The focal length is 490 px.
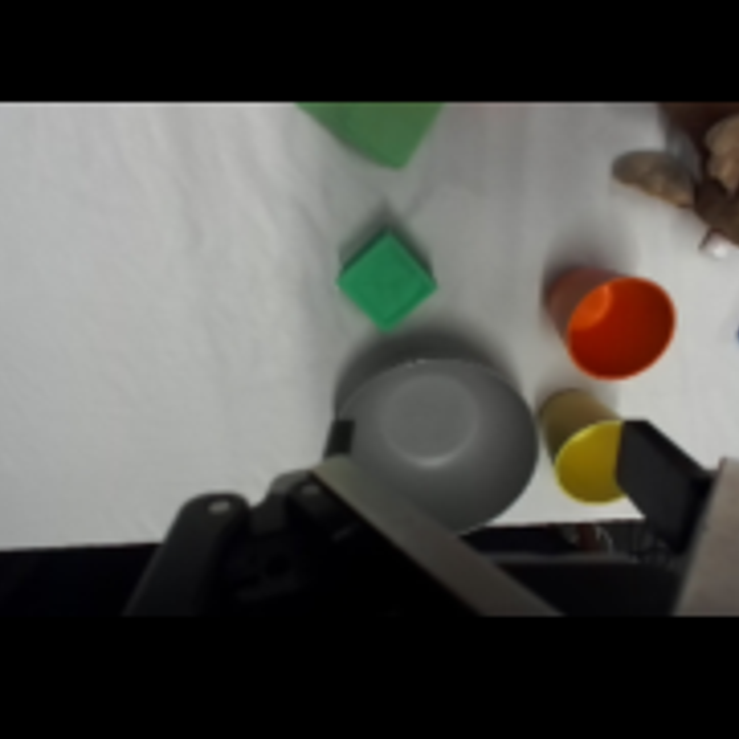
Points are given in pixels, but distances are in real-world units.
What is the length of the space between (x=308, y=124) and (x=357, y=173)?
0.051 meters

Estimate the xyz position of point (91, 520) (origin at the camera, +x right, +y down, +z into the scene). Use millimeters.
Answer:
(-291, 159, 532)

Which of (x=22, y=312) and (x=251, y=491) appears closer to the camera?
(x=22, y=312)

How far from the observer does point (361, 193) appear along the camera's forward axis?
0.400 metres

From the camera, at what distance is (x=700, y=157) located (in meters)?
0.356

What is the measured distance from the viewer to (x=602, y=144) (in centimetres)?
38.3

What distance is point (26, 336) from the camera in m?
0.453

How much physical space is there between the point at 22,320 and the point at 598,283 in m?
0.482

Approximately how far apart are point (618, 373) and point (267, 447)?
32.5 cm

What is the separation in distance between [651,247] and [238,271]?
1.159ft

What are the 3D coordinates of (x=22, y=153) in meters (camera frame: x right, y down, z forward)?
(-0.270, -0.169, 0.395)

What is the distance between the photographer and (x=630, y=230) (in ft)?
1.336

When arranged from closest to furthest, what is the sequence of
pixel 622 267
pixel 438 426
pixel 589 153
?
1. pixel 589 153
2. pixel 622 267
3. pixel 438 426

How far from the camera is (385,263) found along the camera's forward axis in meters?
0.372

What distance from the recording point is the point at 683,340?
442mm

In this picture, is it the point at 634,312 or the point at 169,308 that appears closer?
the point at 634,312

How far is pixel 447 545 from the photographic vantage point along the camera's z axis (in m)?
0.083

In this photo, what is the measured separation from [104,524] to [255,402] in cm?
22.4

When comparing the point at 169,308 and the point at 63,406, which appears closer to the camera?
the point at 169,308

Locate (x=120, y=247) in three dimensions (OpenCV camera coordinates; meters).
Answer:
(-0.208, -0.103, 0.421)

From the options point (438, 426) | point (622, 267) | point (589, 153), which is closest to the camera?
point (589, 153)

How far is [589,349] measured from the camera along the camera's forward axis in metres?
0.412

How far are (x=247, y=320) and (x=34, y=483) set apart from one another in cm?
28.8
